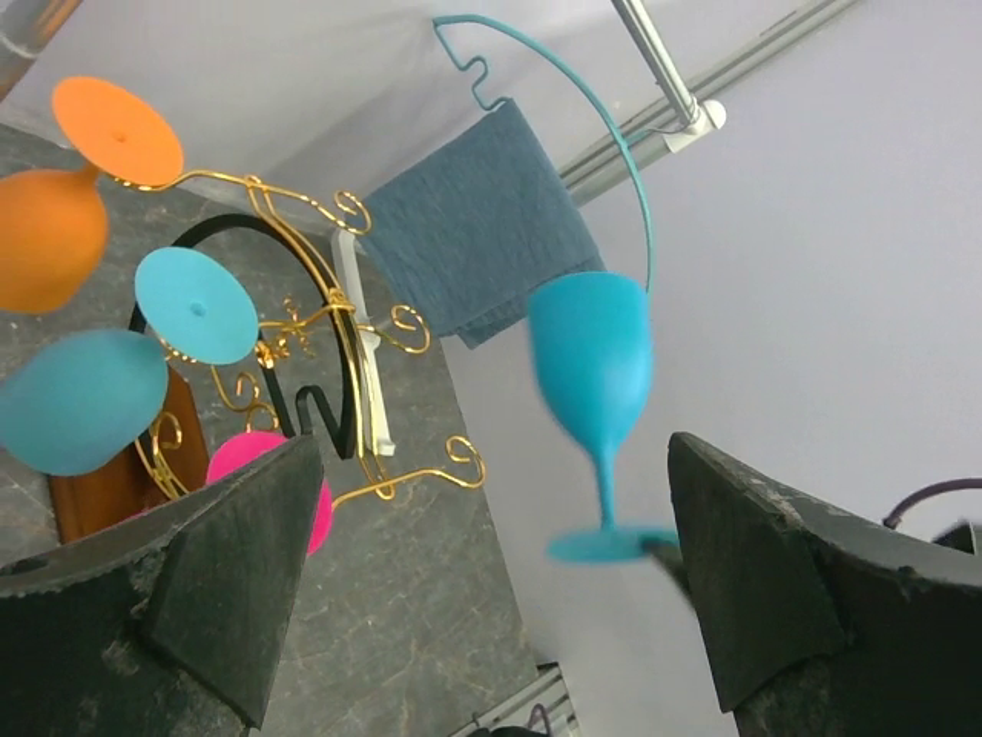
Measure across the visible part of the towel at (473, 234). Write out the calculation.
True size ≈ 22.9 cm
Opposite edges: (390, 285), (561, 182)
Apparent size = √((561 - 390)² + (285 - 182)²) = 200 px
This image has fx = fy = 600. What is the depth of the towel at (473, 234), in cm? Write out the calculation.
Distance from the camera = focal length · true size / apparent size = 600 · 22.9 / 200 = 68.7 cm
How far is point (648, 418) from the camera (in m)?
0.893
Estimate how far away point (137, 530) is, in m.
0.089
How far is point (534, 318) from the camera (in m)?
0.403
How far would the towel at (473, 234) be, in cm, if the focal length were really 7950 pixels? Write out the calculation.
Distance from the camera = focal length · true size / apparent size = 7950 · 22.9 / 200 = 910.3 cm
